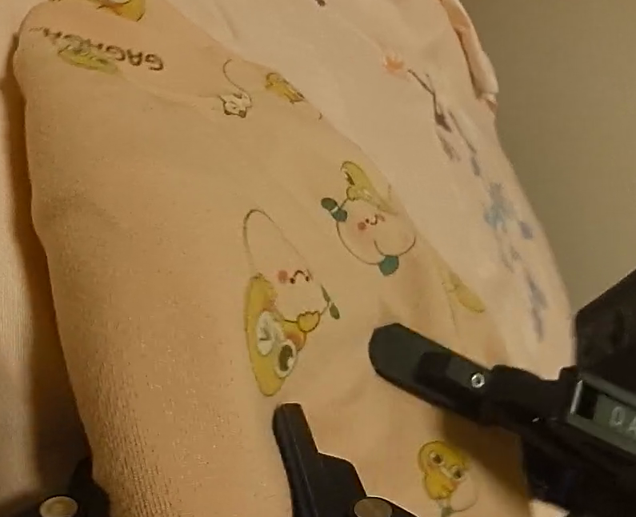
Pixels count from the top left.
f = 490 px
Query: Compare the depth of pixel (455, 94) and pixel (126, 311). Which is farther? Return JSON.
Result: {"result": "pixel (455, 94)"}
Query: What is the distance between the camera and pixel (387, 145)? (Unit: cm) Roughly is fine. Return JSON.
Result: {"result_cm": 32}
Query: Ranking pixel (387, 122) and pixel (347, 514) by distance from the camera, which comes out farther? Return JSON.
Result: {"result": "pixel (387, 122)"}
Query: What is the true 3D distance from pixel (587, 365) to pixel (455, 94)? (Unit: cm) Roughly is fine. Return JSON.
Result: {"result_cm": 49}
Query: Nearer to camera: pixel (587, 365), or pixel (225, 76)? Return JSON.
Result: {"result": "pixel (225, 76)"}
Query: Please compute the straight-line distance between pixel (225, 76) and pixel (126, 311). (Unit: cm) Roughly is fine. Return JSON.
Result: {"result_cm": 10}
